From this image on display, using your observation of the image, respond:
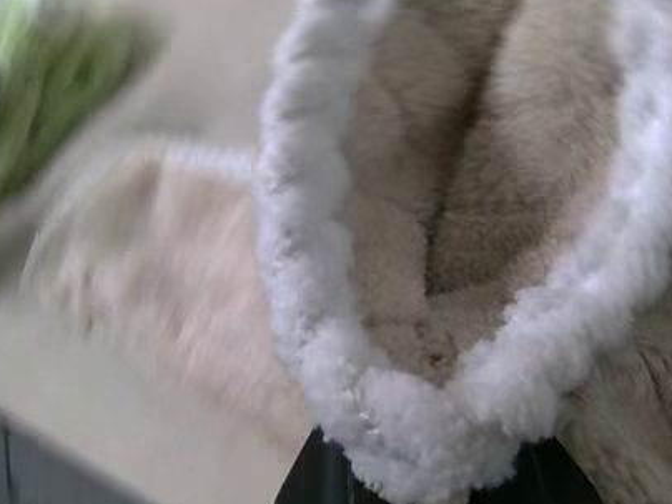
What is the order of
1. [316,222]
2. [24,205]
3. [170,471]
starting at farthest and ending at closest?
[24,205] → [170,471] → [316,222]

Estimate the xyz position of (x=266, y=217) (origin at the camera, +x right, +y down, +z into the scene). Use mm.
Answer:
(-8, -4, 75)

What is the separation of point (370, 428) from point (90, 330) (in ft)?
0.875

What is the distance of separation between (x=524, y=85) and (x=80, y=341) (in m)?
0.257

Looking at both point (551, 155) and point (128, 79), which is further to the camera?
point (128, 79)

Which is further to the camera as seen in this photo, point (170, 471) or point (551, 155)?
point (170, 471)

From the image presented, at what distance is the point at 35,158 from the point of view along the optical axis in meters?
0.429

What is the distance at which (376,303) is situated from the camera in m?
0.076

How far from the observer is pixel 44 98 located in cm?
41.7

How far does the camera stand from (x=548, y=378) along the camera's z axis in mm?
61

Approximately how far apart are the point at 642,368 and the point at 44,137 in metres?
0.421

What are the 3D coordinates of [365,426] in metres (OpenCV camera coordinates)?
(0.003, 0.016, 0.061)

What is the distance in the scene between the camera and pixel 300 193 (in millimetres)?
76

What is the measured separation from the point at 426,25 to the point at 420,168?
22 millimetres

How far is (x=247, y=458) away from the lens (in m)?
0.222

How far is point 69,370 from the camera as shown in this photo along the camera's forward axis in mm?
294

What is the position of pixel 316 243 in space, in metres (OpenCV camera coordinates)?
(-0.002, -0.001, 0.072)

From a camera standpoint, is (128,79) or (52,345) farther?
(128,79)

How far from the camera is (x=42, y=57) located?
1.334 feet

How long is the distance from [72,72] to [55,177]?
0.225 ft

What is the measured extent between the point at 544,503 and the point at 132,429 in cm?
22.5

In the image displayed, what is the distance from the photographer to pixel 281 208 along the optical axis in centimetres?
7.4

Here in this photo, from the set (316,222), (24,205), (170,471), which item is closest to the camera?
(316,222)
